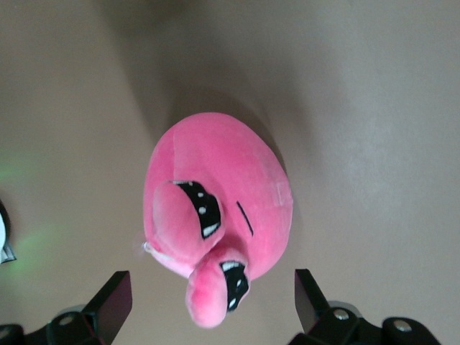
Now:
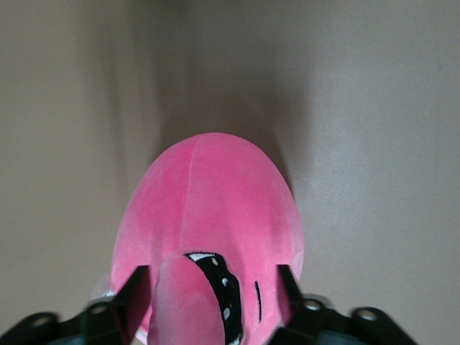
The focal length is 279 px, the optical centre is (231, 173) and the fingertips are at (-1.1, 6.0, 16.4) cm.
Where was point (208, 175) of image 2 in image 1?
[186, 139]
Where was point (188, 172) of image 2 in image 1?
[173, 143]
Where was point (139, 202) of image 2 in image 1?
[149, 174]
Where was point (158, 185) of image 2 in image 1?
[157, 158]
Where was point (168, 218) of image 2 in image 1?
[165, 175]
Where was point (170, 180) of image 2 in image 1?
[163, 152]
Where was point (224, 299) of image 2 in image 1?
[199, 202]
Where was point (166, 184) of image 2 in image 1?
[161, 155]
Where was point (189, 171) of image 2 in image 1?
[173, 142]
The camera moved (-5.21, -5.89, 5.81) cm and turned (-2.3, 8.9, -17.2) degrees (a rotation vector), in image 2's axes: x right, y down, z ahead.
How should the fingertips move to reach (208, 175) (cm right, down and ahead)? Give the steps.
Match in image 1: (186, 139)
Lens distortion: small
Corrected for the turn = (186, 139) rotated by (2.3, -8.9, 17.2) degrees = (155, 107)
Shift in y = 107 − 175 = -68 px
Pixels from centre = 107 − 173 = -66 px
Depth = (focal length × move down − pixels from centre × move ahead) ÷ shift = (279 × (-5.89) − (-66) × 5.81) ÷ (-68) = (-1643.31 − (-383.46)) ÷ (-68) = -1259.85 ÷ (-68) = 18.5 cm
Right of the camera = (x − centre x) × depth ÷ focal length = (208 − 231) × 18.5 ÷ 279 = -1.5 cm
Down from the camera = (y − centre y) × depth ÷ focal length = (175 − 173) × 18.5 ÷ 279 = 0.1 cm
Offset = (right, down, depth) − fingertips = (-1.5, 0.1, 18.5) − (-1.1, 6.0, 16.4) = (-0.4, -5.9, 2.1) cm
Between the fingers? no
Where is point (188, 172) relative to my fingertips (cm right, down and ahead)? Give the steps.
Match in image 1: (173, 143)
Lens distortion: small
Corrected for the turn = (173, 143) rotated by (2.3, -8.9, 17.2) degrees = (140, 107)
Shift in y = 107 − 172 = -65 px
Pixels from centre = 107 − 173 = -66 px
Depth = (focal length × move down − pixels from centre × move ahead) ÷ shift = (279 × (-5.89) − (-66) × 5.81) ÷ (-65) = (-1643.31 − (-383.46)) ÷ (-65) = -1259.85 ÷ (-65) = 19.4 cm
Right of the camera = (x − centre x) × depth ÷ focal length = (188 − 231) × 19.4 ÷ 279 = -3.0 cm
Down from the camera = (y − centre y) × depth ÷ focal length = (172 − 173) × 19.4 ÷ 279 = -0.1 cm
Offset = (right, down, depth) − fingertips = (-3.0, -0.1, 19.4) − (-1.1, 6.0, 16.4) = (-1.9, -6.1, 3.0) cm
Between the fingers? no
